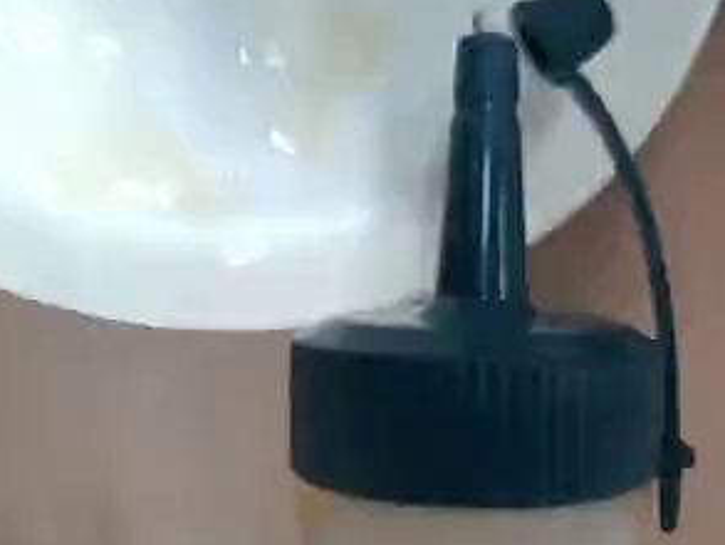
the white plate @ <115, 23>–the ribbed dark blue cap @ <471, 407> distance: 5 inches
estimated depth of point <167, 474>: 12 inches
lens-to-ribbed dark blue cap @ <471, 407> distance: 4 inches
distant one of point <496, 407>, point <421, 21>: Point <421, 21>
